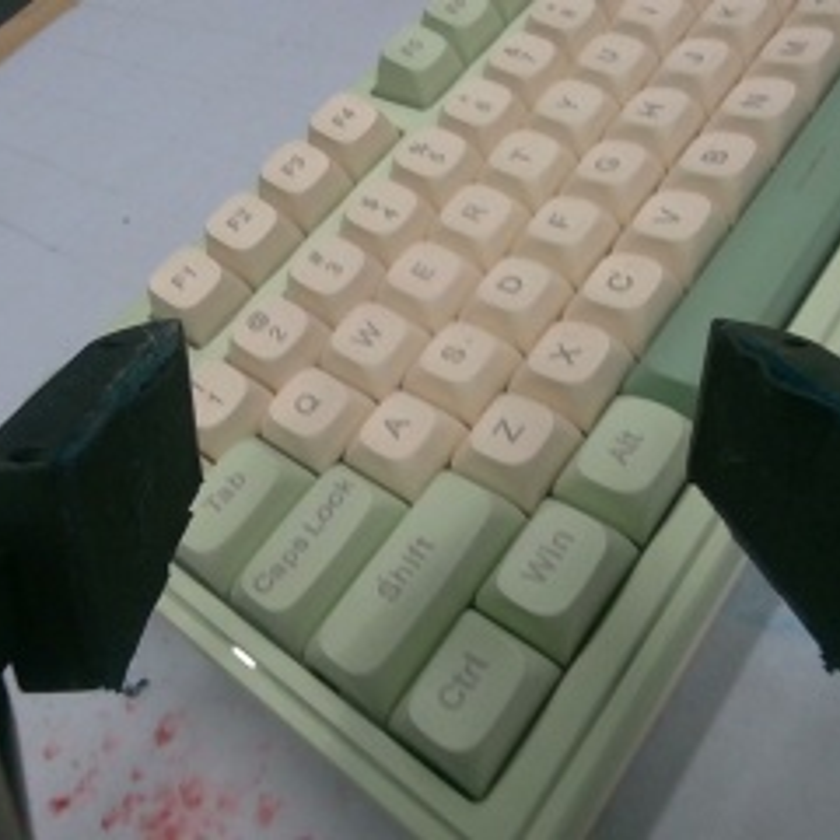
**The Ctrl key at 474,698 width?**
about 0.016 meters

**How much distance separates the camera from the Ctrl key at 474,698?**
about 0.111 meters

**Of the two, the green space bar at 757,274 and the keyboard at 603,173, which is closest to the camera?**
the green space bar

